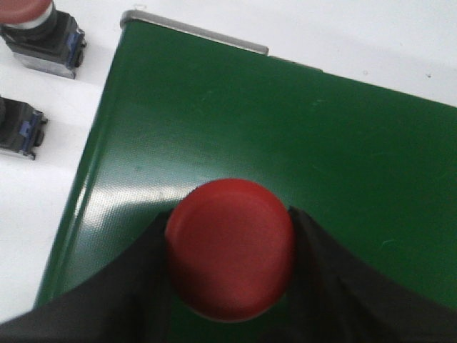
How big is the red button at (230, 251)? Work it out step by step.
Actual span ≈ 4.2 cm
Opposite edges: (225, 179), (236, 320)
Span in the image = sqrt((236 - 225)^2 + (320 - 179)^2) = 141 px
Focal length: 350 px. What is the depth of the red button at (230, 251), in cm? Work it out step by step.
Distance from the camera = focal length * actual span / span in the image = 350 * 4.2 / 141 = 10.4 cm
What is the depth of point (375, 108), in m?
0.195
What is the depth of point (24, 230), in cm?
22.0
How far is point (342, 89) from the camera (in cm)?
19.5
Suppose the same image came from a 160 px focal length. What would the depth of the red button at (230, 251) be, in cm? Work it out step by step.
Distance from the camera = focal length * actual span / span in the image = 160 * 4.2 / 141 = 4.8 cm
